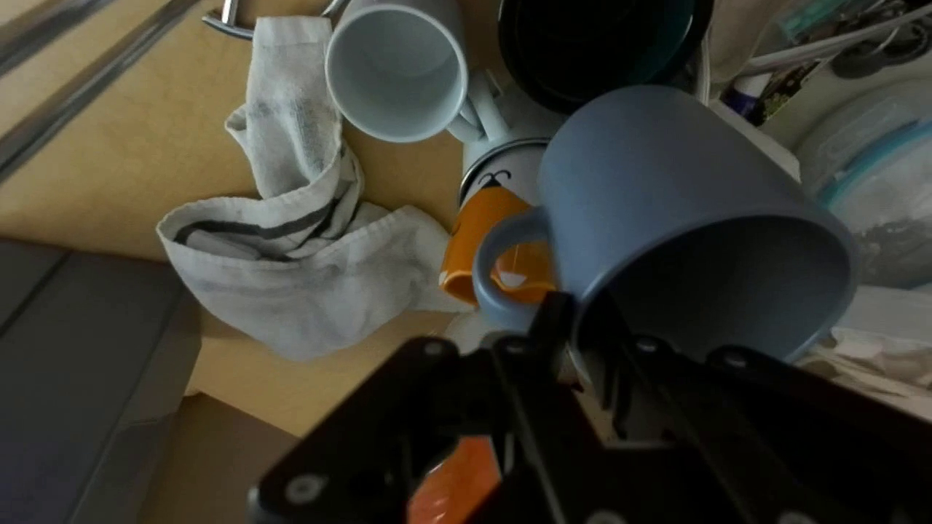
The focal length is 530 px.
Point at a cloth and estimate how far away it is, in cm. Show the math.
Position in the image: (328, 284)
Opposite edges: (169, 259), (355, 156)
Size in the image = √((355 − 169)² + (259 − 156)²) = 213 px
Real size ≈ 16.9 cm
Depth = focal length × real size ÷ size in the image = 530 × 16.9 ÷ 213 = 42.1 cm
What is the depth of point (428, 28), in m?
0.34
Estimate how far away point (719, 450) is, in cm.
8.1
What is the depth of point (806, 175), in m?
0.37
